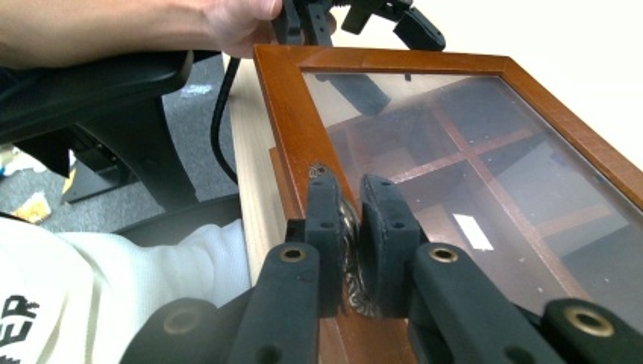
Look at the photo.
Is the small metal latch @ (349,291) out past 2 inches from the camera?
yes
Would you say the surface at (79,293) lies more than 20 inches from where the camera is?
no
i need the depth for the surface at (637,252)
The depth is 6.7 inches.
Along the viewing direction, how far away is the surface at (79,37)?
About 13.0 inches.
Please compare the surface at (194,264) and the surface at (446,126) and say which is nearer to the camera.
That would be the surface at (446,126).
